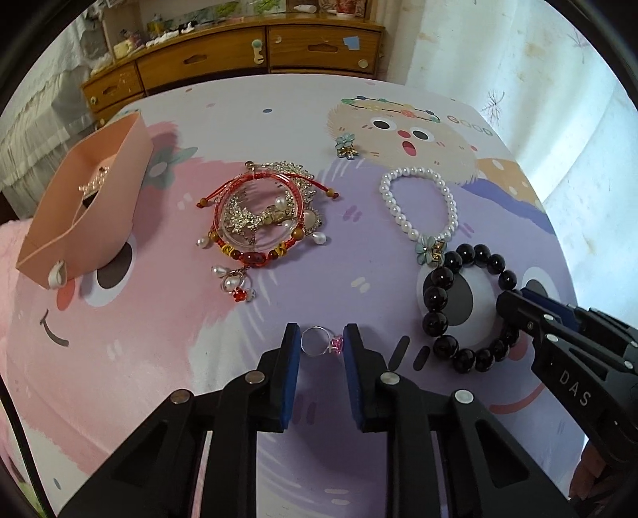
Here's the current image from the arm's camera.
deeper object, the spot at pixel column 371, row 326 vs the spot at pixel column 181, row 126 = spot at pixel column 181, row 126
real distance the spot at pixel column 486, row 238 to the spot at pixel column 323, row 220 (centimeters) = 13.6
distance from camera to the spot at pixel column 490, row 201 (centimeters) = 18.9
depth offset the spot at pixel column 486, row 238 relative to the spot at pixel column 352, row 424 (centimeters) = 5.7
